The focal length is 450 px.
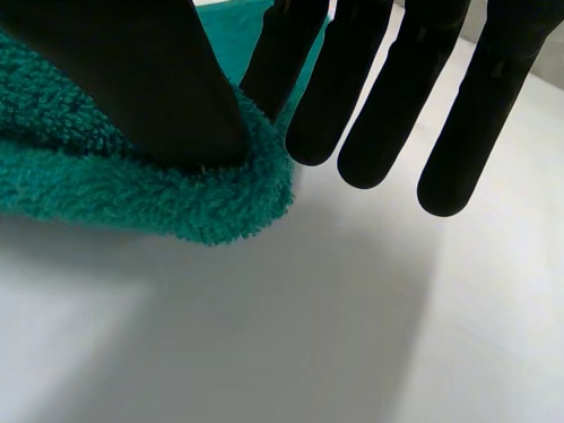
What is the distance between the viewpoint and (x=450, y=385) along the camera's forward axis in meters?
0.174

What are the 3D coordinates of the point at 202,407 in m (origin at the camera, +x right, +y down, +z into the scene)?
(-0.025, 0.062, 0.144)

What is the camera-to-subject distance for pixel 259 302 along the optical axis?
17.0 centimetres

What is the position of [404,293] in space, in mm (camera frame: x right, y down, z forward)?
(53, 36, 193)

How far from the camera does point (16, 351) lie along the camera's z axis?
0.137 meters

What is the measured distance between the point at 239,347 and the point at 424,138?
0.655 feet

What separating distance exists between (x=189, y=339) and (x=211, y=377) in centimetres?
1.5

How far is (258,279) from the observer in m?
0.176

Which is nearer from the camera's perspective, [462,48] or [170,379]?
[170,379]

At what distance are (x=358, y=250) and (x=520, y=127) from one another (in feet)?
0.893

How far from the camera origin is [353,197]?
219 mm

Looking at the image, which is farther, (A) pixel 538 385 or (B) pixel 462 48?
(B) pixel 462 48

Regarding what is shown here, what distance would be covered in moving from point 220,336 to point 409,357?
0.075 meters

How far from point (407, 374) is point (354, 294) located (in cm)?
3.7

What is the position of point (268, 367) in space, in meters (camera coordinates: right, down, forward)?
(-0.005, 0.054, 0.157)

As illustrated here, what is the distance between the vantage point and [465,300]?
201mm

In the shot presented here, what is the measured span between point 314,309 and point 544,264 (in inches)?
5.64

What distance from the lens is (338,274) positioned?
188 mm

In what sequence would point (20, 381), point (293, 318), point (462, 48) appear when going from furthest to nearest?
point (462, 48) → point (293, 318) → point (20, 381)

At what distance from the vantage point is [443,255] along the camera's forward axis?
0.214 meters

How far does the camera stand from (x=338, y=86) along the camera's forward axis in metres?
0.137

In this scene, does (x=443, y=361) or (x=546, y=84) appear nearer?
(x=443, y=361)

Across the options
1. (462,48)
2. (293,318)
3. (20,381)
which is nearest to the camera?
(20,381)
